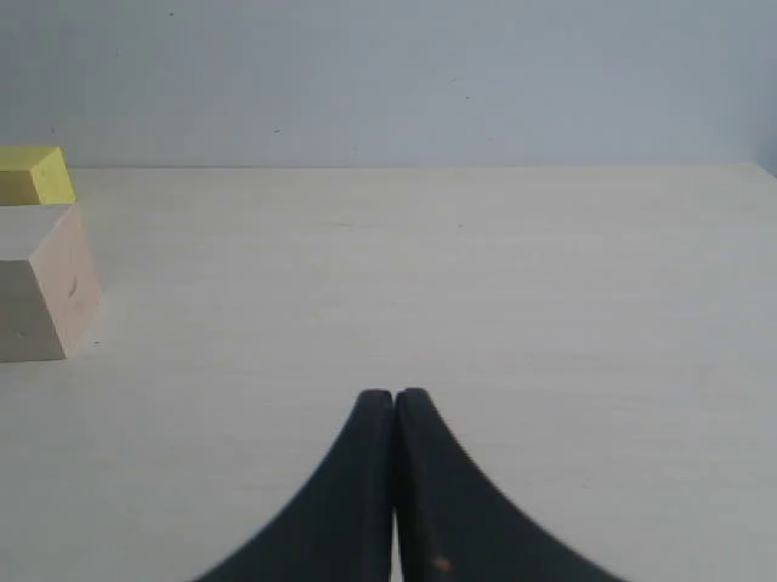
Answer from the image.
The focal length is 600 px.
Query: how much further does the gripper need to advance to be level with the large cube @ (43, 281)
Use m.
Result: About 0.255 meters
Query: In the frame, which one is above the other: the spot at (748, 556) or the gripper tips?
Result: The gripper tips
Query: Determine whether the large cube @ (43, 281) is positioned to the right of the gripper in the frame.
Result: No
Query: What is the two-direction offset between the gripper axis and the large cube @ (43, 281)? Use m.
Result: 0.215 meters left; 0.067 meters down
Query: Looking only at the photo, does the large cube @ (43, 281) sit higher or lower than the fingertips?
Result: Higher
